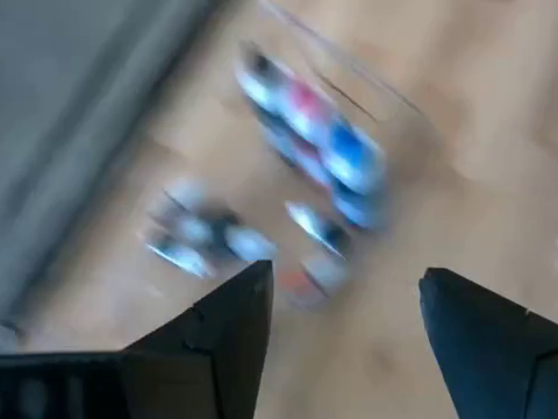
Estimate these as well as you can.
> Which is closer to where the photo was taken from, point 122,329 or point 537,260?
Point 537,260.
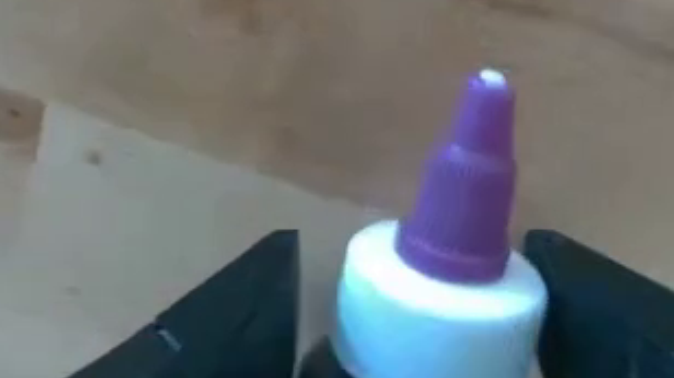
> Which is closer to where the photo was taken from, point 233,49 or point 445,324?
Point 445,324.
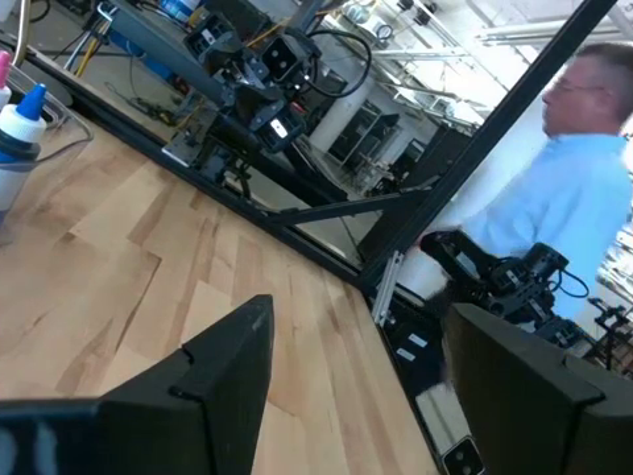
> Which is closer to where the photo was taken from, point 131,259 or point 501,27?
Point 131,259.
